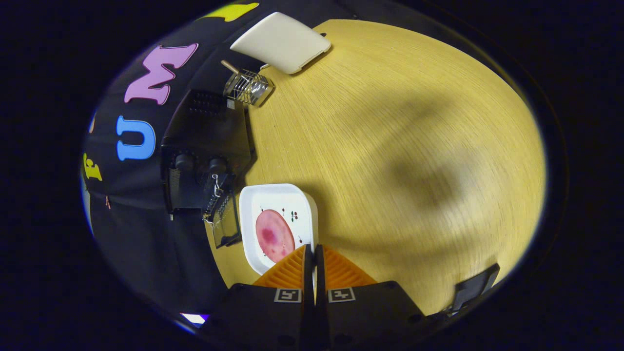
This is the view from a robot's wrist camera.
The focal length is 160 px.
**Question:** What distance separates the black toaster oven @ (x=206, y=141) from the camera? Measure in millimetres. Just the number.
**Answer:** 229

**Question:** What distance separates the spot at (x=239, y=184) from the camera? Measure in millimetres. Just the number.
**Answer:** 340

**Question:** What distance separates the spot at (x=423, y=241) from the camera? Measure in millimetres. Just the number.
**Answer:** 126

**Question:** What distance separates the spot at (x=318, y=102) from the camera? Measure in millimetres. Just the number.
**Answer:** 204

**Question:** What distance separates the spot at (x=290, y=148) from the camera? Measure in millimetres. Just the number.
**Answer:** 235

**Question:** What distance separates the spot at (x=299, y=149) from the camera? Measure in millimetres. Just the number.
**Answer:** 224

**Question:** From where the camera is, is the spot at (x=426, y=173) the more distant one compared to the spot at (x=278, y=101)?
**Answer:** No.

